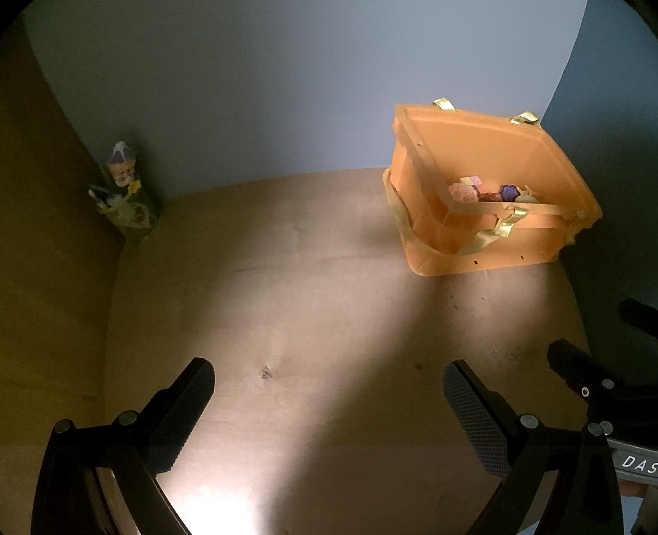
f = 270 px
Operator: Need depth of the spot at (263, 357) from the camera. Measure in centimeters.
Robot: 30.9 cm
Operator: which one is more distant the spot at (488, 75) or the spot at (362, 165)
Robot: the spot at (362, 165)
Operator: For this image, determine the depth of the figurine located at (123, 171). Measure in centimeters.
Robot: 28.4 cm
